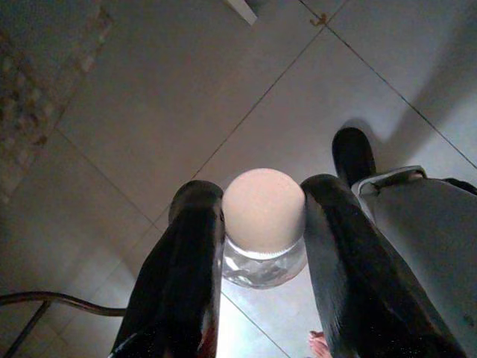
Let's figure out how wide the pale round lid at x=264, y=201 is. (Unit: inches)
1.0 in.
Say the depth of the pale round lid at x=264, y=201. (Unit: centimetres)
8.9 cm.
